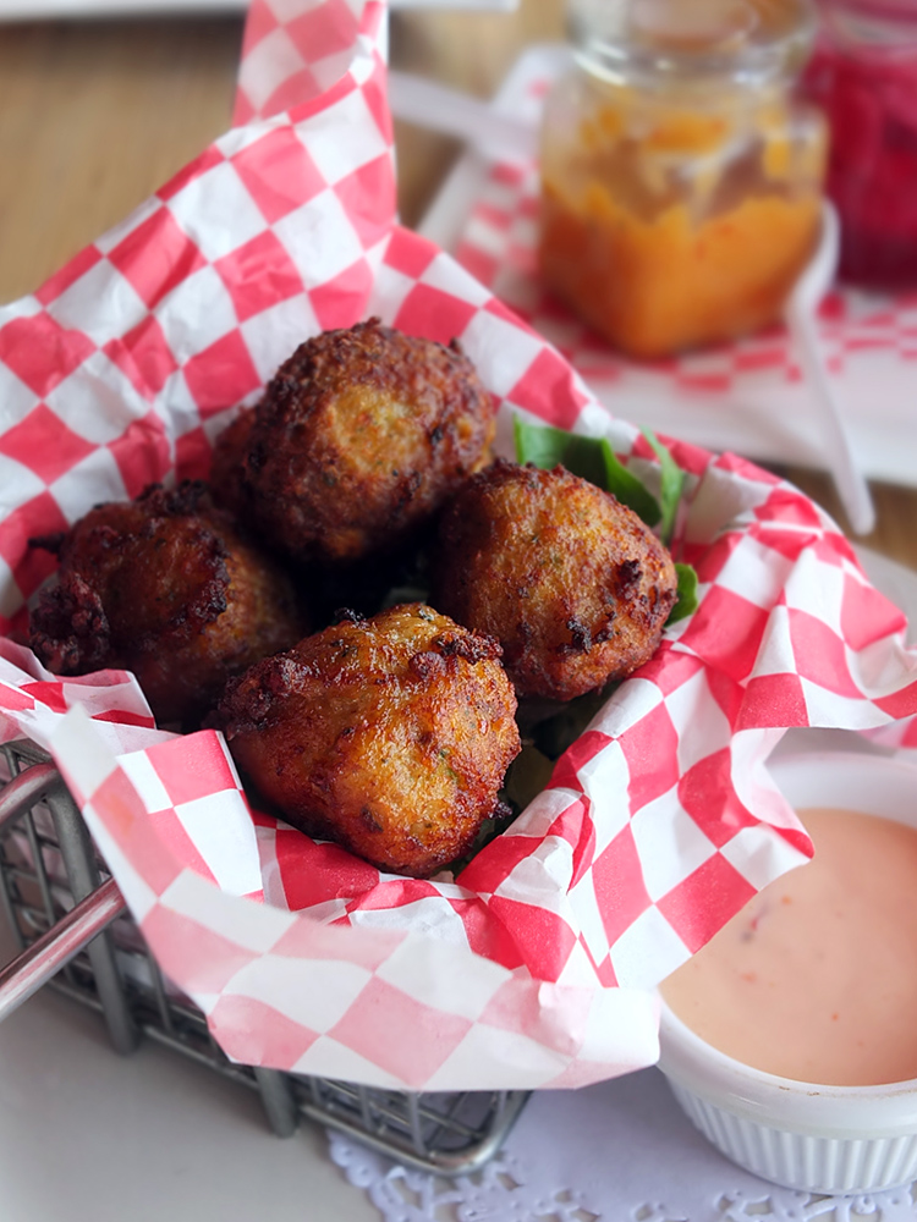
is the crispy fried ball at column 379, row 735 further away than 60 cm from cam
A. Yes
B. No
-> B.
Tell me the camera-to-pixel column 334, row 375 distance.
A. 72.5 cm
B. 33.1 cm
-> B.
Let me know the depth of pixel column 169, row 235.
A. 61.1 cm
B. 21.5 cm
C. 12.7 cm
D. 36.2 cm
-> D.
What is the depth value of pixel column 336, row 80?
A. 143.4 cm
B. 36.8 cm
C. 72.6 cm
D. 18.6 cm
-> B.
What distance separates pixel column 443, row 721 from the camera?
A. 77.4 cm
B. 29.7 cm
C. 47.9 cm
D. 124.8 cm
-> B.
